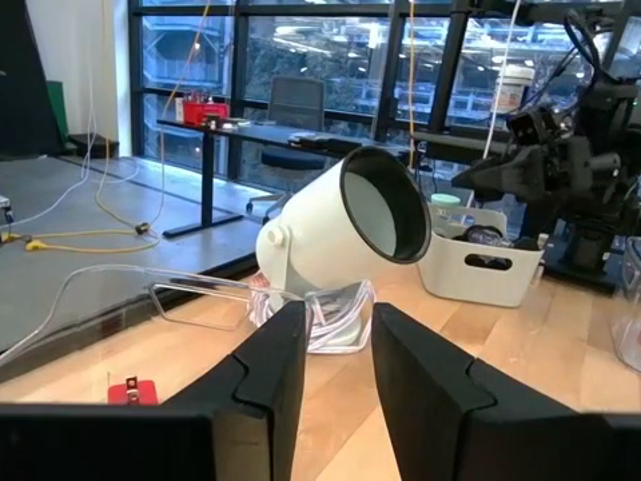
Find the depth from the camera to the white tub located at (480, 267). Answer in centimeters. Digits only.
55.1
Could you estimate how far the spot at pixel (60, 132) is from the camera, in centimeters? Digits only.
458.4
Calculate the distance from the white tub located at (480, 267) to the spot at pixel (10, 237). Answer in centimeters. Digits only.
298.0
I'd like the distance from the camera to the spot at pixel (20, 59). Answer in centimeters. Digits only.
397.6
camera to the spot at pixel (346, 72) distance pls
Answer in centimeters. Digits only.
378.3
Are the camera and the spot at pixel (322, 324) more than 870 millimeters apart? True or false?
false
